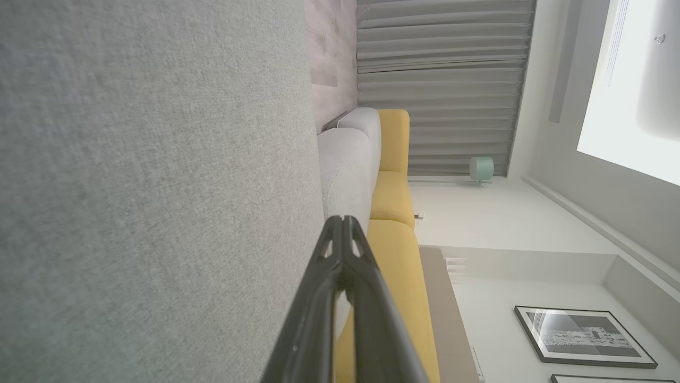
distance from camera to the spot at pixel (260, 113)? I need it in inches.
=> 7.9
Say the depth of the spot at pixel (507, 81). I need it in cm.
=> 309.3
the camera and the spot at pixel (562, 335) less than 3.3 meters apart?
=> Yep
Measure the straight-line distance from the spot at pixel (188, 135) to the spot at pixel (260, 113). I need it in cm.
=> 7.8
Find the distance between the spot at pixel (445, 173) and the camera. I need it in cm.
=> 362.7
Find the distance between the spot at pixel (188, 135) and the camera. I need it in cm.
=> 13.4
